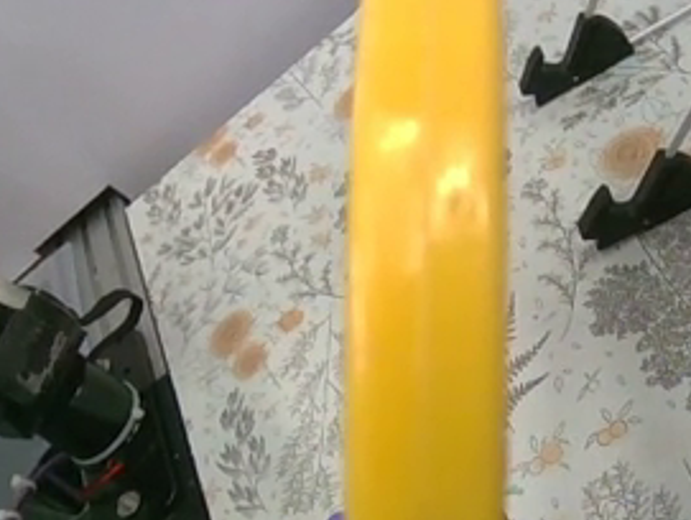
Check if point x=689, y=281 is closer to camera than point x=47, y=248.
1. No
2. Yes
2. Yes
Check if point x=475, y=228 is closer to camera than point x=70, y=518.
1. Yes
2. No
1. Yes
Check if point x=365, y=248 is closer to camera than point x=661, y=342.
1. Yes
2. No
1. Yes
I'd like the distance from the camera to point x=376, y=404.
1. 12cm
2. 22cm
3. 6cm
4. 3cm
3. 6cm
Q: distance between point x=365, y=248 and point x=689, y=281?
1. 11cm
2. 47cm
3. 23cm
2. 47cm
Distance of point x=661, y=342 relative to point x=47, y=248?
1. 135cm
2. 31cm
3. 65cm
3. 65cm
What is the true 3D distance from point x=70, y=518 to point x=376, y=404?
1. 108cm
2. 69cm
2. 69cm
